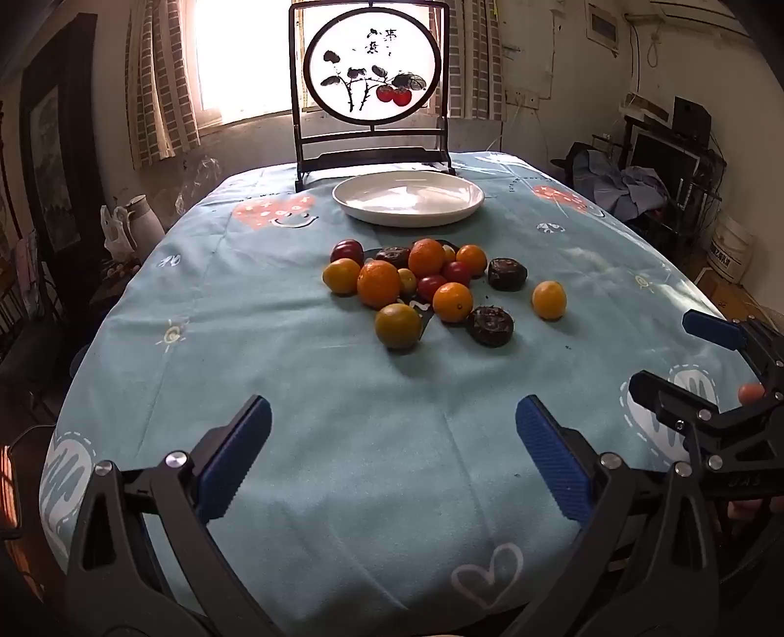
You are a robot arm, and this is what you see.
Input: The biggest orange located at (379, 280) and the white plate located at (404, 197): which is further from the camera?
a) the biggest orange
b) the white plate
Output: b
Input: open gripper how much for the biggest orange located at (379, 280)?
a) 0.9 centimeters
b) 2.0 centimeters
c) 4.1 centimeters
d) 0.4 centimeters
Output: c
Input: distance camera the light blue cloth located at (393, 505)
a) 10.0 centimeters
b) 15.0 centimeters
c) 6.7 centimeters
Output: b
